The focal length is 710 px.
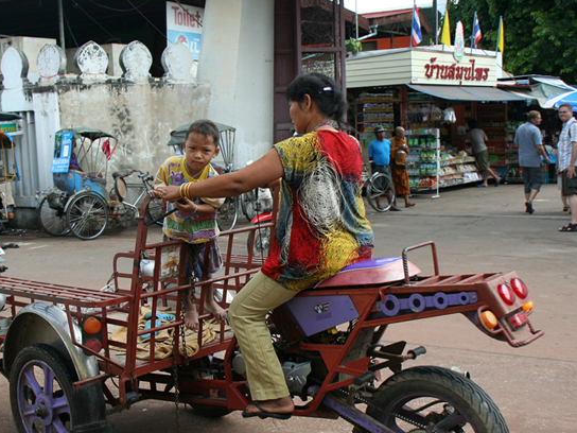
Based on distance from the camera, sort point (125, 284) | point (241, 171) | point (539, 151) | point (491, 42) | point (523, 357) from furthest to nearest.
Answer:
1. point (491, 42)
2. point (539, 151)
3. point (125, 284)
4. point (523, 357)
5. point (241, 171)

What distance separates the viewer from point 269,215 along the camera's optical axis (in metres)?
4.05

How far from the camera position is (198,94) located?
13.9 meters

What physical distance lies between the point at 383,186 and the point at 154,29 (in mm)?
9796

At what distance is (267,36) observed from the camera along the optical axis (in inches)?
553

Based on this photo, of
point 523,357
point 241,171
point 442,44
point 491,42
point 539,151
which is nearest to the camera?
point 241,171

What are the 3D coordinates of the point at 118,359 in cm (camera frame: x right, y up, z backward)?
(-85, -71, -346)

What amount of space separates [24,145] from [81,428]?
37.7 ft

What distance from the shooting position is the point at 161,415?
412 centimetres

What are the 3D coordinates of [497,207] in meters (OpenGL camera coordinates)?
(4.12, 0.17, -14.23)

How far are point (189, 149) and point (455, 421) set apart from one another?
206 centimetres

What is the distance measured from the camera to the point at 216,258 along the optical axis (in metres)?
3.99

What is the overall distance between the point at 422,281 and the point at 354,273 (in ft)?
0.90

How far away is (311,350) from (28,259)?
7.79 meters

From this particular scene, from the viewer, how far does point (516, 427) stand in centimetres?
377

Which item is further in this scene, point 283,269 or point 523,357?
point 523,357

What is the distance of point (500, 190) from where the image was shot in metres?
18.1

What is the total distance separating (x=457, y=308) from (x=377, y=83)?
15.1m

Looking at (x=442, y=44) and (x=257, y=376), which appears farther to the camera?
(x=442, y=44)

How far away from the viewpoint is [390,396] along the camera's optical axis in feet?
9.23

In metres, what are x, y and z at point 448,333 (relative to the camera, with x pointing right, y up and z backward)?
(1.27, -0.94, -5.71)

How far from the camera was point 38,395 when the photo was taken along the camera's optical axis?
11.1ft
